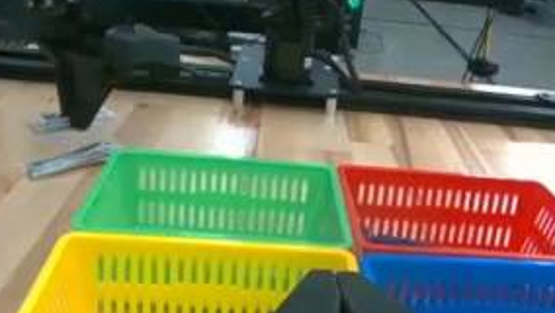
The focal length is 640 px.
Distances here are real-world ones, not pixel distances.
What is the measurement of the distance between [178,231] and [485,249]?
0.727 ft

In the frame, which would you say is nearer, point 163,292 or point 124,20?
point 163,292

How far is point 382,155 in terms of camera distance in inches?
24.72

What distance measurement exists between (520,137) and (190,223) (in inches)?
17.22

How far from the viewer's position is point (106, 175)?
0.400m

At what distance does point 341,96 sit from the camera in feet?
2.478

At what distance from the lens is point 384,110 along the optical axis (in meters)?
0.756

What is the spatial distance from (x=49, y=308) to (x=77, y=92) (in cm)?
29.6

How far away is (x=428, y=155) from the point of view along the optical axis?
639 millimetres

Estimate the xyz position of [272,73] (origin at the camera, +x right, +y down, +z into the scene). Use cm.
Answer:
(-0.5, -9.7, 75.2)

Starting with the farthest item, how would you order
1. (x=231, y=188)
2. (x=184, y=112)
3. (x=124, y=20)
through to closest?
(x=184, y=112)
(x=124, y=20)
(x=231, y=188)

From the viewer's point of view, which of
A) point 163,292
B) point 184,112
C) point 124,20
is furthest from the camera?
point 184,112

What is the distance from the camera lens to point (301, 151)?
61.9cm

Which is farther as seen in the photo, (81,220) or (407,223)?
(407,223)

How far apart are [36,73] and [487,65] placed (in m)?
0.959

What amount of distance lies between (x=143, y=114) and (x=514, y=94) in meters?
0.470

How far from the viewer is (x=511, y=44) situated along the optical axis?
5058 millimetres

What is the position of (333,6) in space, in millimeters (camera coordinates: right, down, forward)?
(64, -170, 731)

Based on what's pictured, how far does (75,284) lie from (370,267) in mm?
152

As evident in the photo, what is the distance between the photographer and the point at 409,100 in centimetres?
76.2

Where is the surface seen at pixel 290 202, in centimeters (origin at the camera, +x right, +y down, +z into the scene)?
(0.9, 3.2, 44.2)

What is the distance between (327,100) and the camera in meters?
0.729
